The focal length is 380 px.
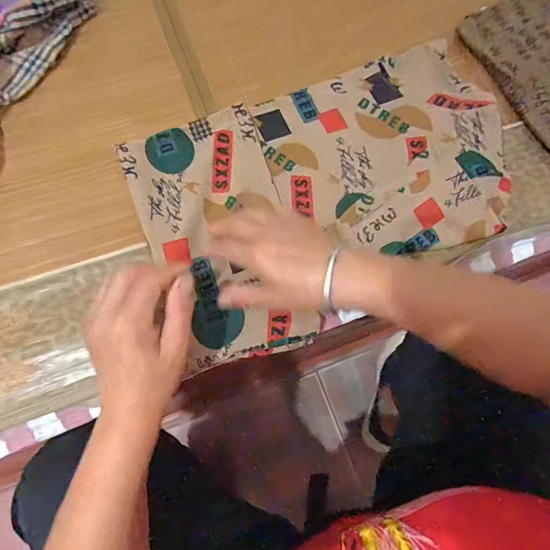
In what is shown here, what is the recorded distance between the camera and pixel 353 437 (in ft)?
2.529

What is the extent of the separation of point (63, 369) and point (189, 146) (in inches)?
10.41

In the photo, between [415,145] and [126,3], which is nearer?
[415,145]

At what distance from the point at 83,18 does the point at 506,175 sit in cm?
54.9

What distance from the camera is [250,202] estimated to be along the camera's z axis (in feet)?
1.333

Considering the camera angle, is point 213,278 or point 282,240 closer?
point 282,240

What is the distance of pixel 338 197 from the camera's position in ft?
1.385

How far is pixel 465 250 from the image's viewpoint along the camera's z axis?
1.323ft

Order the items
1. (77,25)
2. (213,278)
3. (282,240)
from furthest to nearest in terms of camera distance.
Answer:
(77,25)
(213,278)
(282,240)

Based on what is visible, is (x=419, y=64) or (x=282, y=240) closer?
(x=282, y=240)

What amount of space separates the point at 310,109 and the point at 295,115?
2.1 centimetres

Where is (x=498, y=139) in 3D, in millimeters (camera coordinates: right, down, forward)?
(261, -157, 441)

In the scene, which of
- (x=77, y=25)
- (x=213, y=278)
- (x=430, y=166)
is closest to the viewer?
(x=213, y=278)

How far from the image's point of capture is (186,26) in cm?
49.3

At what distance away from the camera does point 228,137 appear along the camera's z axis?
42.8cm

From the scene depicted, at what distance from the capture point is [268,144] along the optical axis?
432 millimetres

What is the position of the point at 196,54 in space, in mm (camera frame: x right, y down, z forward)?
(-98, -275, 473)

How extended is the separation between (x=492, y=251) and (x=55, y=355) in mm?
459

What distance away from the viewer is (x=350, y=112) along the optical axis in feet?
1.476

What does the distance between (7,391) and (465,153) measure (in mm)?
533

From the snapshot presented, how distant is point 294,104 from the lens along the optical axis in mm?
447

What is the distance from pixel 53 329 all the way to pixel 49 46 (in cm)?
34.9

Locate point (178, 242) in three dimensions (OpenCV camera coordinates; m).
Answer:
(-0.098, -0.034, 0.387)
